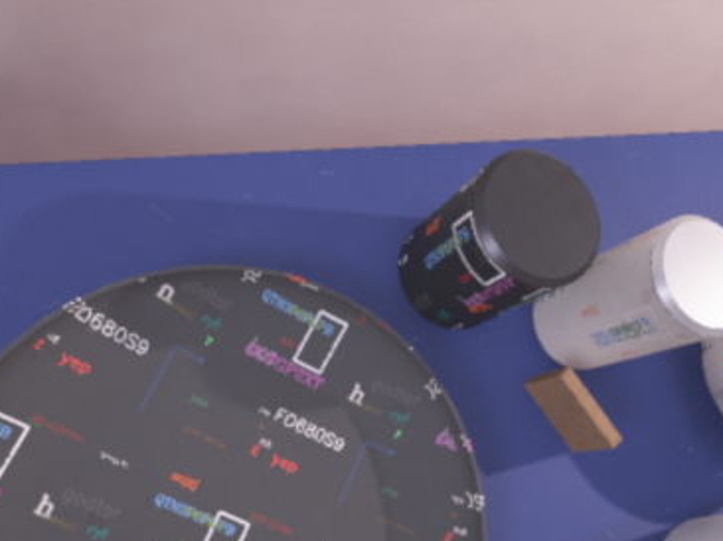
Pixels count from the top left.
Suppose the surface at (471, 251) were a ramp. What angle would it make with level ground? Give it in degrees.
90 deg.
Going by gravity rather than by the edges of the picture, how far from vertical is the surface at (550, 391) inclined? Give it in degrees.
0 deg.
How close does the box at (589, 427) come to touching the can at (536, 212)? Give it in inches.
2 in.
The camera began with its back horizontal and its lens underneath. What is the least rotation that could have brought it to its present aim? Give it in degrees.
25 deg.
